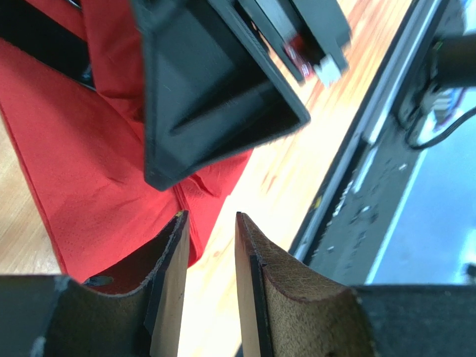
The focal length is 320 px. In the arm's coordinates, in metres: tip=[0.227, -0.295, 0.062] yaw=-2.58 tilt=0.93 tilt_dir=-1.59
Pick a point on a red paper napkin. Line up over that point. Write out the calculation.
Red paper napkin: pixel (73, 125)
Where the gripper would land: (157, 202)
Error right in the image ≈ -0.046 m
Error up in the image ≈ 0.045 m
Image right, in the arm's axes = (cos(yaw), sin(yaw)) = (cos(-2.58), sin(-2.58)) = (-0.846, -0.533)
Image up, in the arm's axes = (-sin(yaw), cos(yaw)) = (0.533, -0.846)
Move = error right * image right + error up * image up = -0.046 * (-0.846, -0.533) + 0.045 * (0.533, -0.846) = (0.063, -0.014) m
Goal = tip + move = (0.227, -0.295) + (0.063, -0.014) = (0.290, -0.309) m
Length of the move = sqrt(0.063^2 + (-0.014)^2) = 0.065 m
Lined up before moving (within 0.02 m)? 0.065 >= 0.02, so no
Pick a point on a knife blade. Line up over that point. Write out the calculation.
Knife blade: pixel (9, 18)
Where the gripper would land: (157, 202)
Error right in the image ≈ -0.071 m
Error up in the image ≈ 0.088 m
Image right, in the arm's axes = (cos(yaw), sin(yaw)) = (cos(-2.58), sin(-2.58)) = (-0.846, -0.533)
Image up, in the arm's axes = (-sin(yaw), cos(yaw)) = (0.533, -0.846)
Move = error right * image right + error up * image up = -0.071 * (-0.846, -0.533) + 0.088 * (0.533, -0.846) = (0.107, -0.037) m
Goal = tip + move = (0.227, -0.295) + (0.107, -0.037) = (0.334, -0.332) m
Length of the move = sqrt(0.107^2 + (-0.037)^2) = 0.113 m
Lined up before moving (within 0.02 m)? 0.113 >= 0.02, so no
